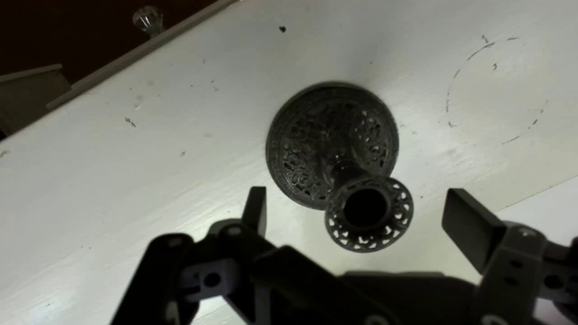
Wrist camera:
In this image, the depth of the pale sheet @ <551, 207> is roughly 10.7 inches.
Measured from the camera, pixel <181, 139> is 8.7 inches away.
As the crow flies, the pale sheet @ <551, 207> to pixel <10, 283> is 17.0 inches.
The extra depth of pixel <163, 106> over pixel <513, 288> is 5.2 inches.
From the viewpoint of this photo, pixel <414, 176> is 9.8 inches away.
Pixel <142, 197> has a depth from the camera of 9.3 inches.
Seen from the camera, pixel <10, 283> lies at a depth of 10.0 inches.
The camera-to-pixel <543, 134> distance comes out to 9.6 inches.
